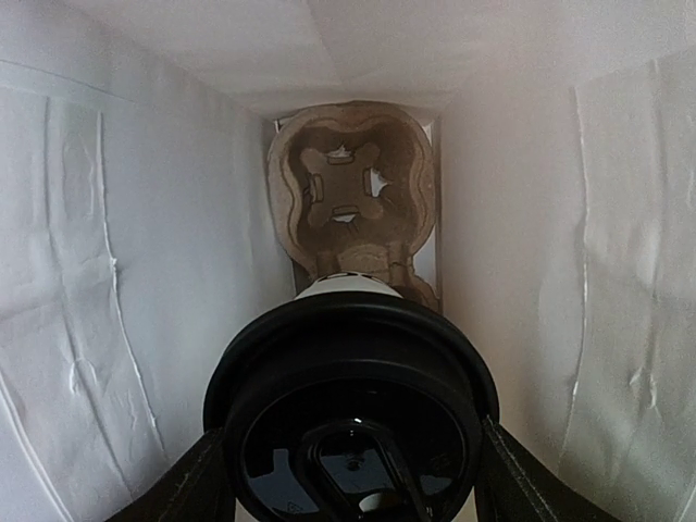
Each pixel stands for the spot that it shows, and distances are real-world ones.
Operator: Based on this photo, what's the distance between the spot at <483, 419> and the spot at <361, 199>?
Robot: About 7.0 inches apart.
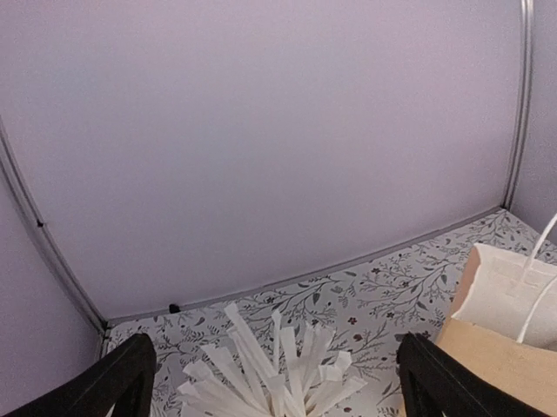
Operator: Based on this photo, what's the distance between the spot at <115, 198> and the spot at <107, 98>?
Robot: About 7.0 inches apart.
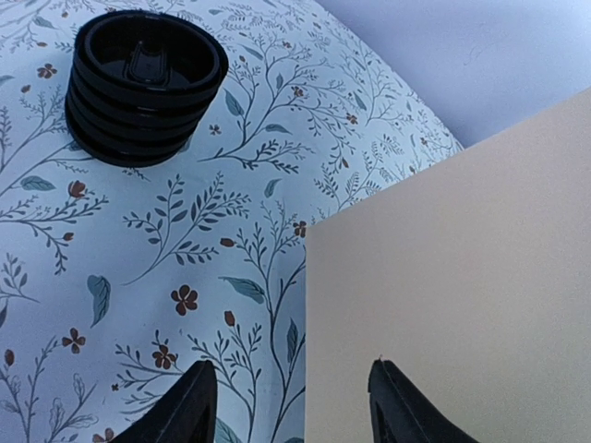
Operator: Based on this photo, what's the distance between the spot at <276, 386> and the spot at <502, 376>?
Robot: About 5.3 inches apart.
